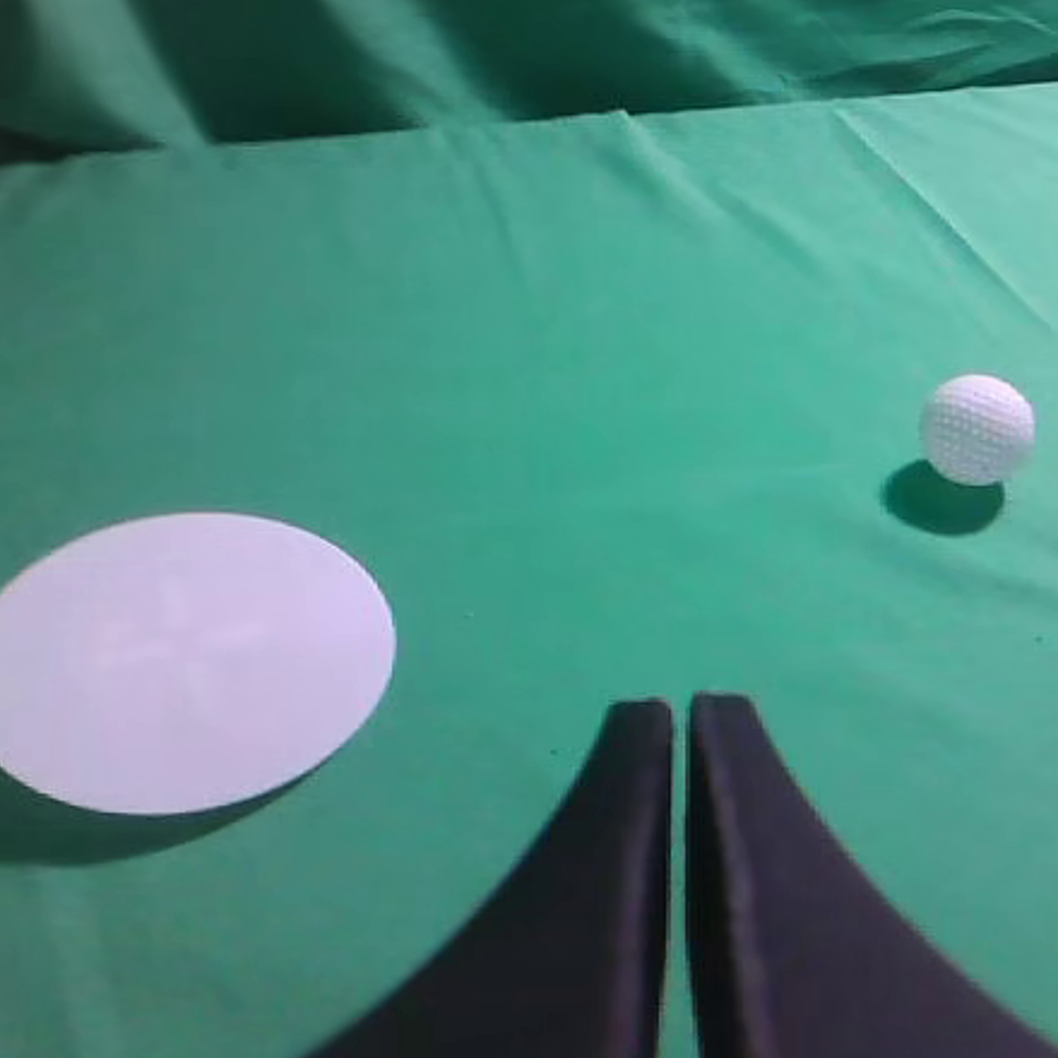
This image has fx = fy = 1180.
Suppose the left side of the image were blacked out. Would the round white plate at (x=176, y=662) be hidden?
yes

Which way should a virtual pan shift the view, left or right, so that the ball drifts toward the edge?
left

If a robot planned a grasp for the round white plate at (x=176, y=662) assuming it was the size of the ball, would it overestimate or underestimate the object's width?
underestimate

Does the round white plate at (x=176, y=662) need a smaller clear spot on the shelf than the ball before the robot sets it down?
no

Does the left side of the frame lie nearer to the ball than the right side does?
no

